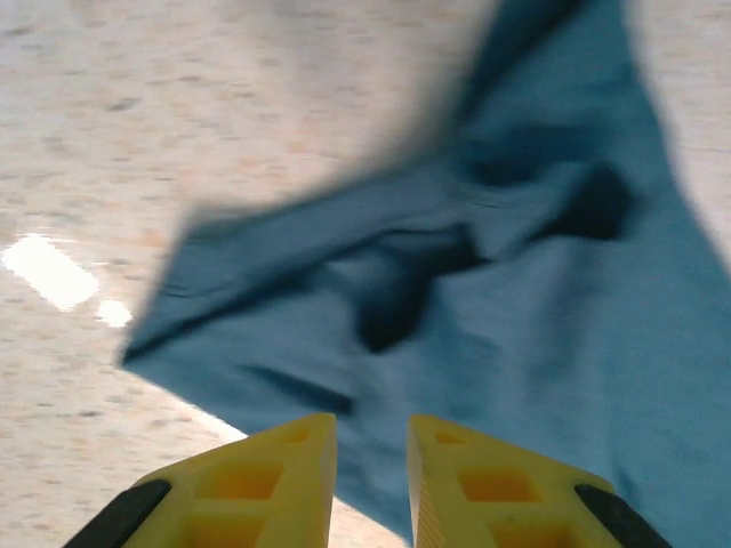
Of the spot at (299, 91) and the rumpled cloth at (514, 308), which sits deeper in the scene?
the rumpled cloth at (514, 308)

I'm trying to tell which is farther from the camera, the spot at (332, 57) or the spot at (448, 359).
the spot at (448, 359)

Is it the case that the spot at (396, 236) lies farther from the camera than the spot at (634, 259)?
no

